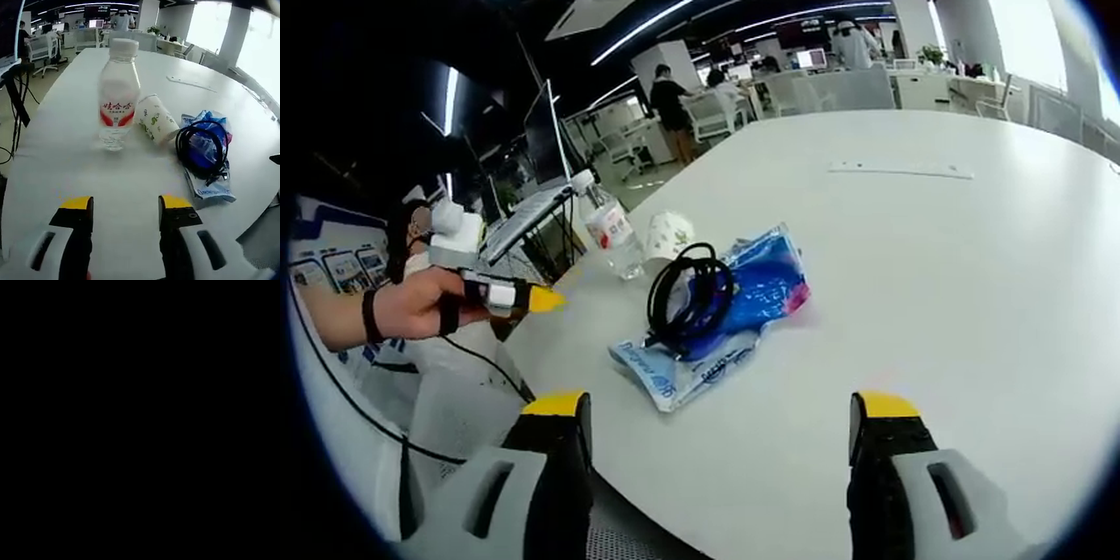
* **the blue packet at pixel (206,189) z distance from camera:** 0.193 m
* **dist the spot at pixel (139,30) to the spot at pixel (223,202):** 4.775 m
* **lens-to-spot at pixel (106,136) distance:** 0.198 m
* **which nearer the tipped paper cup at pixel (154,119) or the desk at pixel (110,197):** The desk
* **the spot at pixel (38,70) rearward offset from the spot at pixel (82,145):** 1.670 m
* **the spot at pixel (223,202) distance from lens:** 0.195 m
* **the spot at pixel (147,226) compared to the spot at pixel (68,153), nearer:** The spot at pixel (147,226)
